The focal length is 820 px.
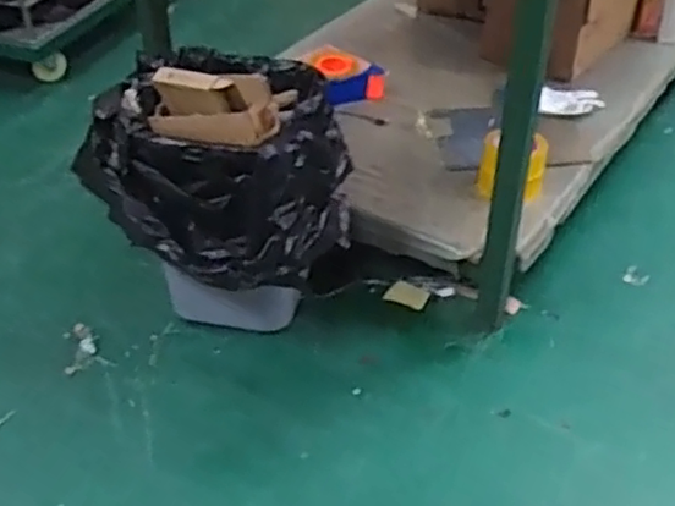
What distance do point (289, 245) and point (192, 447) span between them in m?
0.349

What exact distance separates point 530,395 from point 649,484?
21.0cm

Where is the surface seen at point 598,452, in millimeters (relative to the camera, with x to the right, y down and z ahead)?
(383, 293, 1222)

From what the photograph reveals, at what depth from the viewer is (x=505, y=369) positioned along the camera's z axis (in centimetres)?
133.9

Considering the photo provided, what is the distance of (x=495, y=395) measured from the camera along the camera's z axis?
4.266ft

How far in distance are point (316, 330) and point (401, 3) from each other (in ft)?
3.298

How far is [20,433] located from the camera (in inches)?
50.78

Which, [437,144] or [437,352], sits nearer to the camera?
[437,352]

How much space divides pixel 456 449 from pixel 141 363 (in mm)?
524

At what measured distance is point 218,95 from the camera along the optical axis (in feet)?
3.872

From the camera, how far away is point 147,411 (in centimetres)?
129.3

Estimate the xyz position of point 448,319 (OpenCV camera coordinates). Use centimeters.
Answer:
(19.1, 11.5, 143.4)

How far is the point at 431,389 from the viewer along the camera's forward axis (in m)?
1.314

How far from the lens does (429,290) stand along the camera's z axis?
1.485m

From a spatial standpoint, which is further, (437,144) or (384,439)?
(437,144)

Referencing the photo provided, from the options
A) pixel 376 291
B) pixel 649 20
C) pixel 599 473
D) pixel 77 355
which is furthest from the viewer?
pixel 649 20

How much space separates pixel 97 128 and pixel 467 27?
44.02 inches

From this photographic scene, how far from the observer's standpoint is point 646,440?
1237mm

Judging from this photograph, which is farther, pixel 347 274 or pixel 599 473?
pixel 347 274

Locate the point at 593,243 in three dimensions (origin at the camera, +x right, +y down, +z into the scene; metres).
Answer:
(0.487, -0.017, 1.585)

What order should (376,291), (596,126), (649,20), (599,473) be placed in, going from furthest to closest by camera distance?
(649,20) → (596,126) → (376,291) → (599,473)

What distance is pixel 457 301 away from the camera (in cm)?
146.4

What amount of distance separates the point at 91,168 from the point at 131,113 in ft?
0.431
